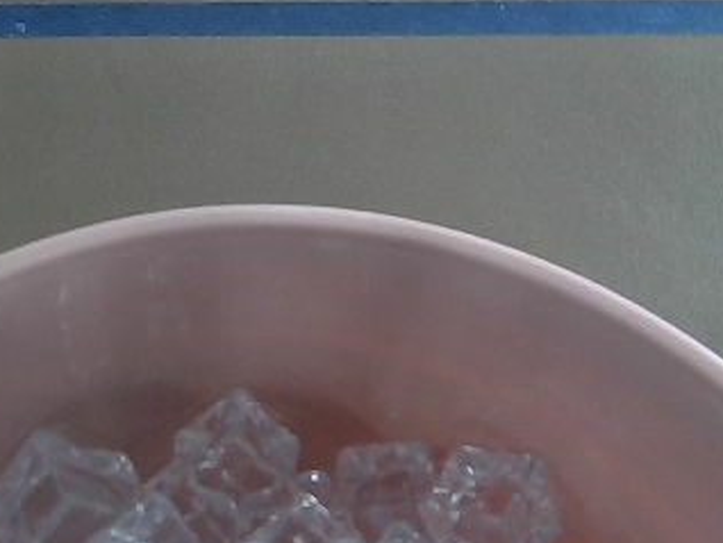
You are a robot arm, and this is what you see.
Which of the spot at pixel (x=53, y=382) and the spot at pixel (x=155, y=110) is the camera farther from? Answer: The spot at pixel (x=155, y=110)
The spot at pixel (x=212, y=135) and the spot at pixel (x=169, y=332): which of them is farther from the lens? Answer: The spot at pixel (x=212, y=135)
